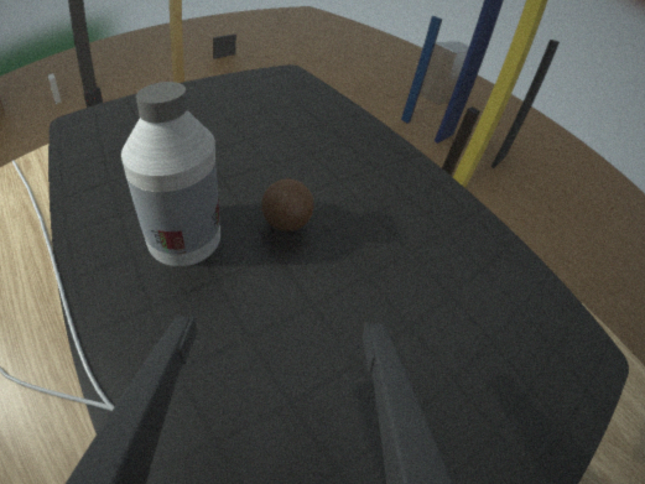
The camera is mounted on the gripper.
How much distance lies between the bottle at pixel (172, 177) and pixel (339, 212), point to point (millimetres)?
166

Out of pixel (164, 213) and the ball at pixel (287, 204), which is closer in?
pixel (164, 213)

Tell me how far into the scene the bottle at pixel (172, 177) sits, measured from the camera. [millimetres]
184

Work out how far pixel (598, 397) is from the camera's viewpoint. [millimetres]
221

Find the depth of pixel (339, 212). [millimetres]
314

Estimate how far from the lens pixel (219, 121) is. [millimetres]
386

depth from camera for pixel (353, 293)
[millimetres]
259

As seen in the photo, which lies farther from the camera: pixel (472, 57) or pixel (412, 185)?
pixel (472, 57)

